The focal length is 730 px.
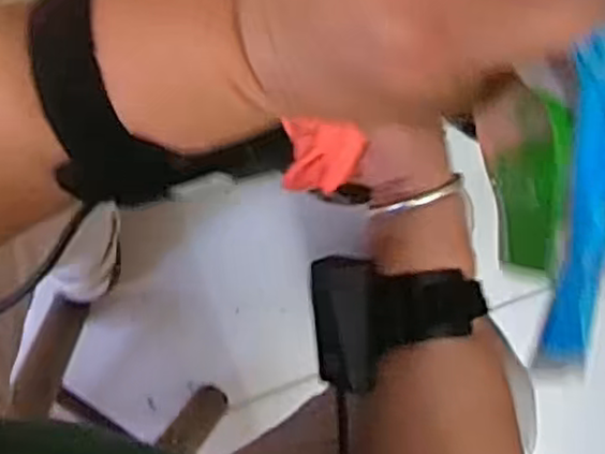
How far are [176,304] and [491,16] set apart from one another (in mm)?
843

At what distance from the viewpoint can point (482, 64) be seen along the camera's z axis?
0.524 feet

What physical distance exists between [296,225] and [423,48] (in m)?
0.772

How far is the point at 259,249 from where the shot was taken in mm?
944

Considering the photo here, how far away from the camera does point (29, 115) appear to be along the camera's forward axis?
0.216 m

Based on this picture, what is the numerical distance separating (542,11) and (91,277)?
2.421 ft

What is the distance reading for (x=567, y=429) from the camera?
1.001 metres

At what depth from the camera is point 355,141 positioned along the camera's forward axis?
437mm

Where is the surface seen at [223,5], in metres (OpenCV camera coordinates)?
(-0.022, -0.063, 0.200)

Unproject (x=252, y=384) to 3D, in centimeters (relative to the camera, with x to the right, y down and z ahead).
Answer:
(-6.0, 18.6, 96.1)

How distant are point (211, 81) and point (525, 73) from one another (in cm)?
8.8

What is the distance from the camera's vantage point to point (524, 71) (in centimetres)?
16.1

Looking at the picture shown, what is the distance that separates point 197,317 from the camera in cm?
96.4

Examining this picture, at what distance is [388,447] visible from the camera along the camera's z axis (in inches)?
16.87

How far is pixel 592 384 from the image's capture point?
98.5 centimetres

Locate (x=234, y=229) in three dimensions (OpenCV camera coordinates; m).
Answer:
(-0.085, -0.004, 0.939)
